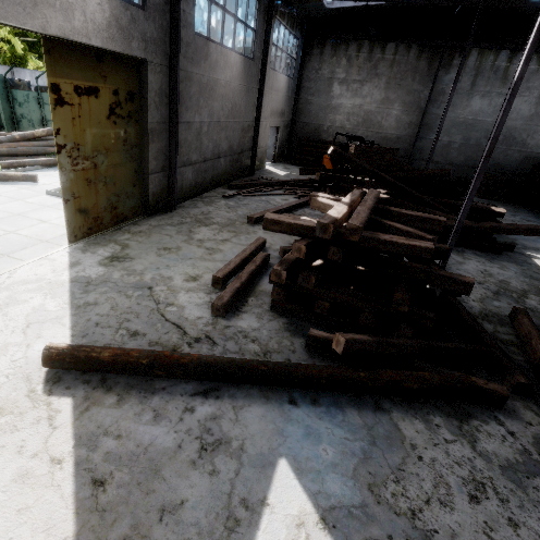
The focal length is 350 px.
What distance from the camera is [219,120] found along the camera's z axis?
13.1m

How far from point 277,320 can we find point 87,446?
341cm

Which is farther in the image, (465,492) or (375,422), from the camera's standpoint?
(375,422)

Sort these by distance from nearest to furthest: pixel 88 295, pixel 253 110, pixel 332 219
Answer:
1. pixel 332 219
2. pixel 88 295
3. pixel 253 110

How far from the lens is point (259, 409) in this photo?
411cm

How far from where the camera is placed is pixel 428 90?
859 inches

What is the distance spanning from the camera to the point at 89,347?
163 inches

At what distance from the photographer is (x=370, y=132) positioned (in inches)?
920

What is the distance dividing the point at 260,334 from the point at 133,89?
6.92 m

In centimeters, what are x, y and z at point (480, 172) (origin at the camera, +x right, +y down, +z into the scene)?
(470, -217, 836)

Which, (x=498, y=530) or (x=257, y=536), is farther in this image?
(x=498, y=530)

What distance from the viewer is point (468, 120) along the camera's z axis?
2188 cm

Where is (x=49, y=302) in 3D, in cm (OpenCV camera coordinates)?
(-362, 53, 541)

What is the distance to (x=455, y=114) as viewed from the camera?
71.9ft

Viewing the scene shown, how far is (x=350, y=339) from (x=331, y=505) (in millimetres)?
1964

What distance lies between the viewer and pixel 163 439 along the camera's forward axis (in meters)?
3.53

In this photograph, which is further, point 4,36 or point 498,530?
point 4,36

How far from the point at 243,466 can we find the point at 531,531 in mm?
2732

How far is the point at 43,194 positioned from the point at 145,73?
5.44 m

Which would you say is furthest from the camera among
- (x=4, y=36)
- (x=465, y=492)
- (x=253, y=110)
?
(x=4, y=36)

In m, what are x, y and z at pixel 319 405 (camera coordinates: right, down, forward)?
(0.60, 1.70, 4.34)

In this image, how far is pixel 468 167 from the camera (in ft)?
74.6

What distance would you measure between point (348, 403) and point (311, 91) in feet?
75.8
